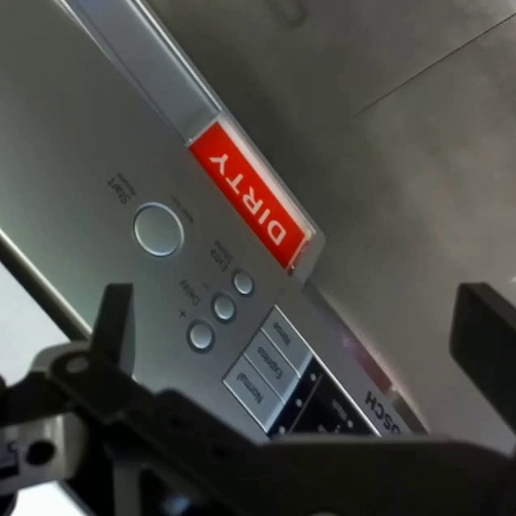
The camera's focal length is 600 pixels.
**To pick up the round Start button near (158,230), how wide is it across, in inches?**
0.9 in, roughly.

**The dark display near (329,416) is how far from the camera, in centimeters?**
It's about 25.5 cm away.

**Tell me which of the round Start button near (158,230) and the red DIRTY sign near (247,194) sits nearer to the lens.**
The round Start button sits closer.

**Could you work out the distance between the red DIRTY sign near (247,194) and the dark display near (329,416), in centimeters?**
It's about 10.7 cm.

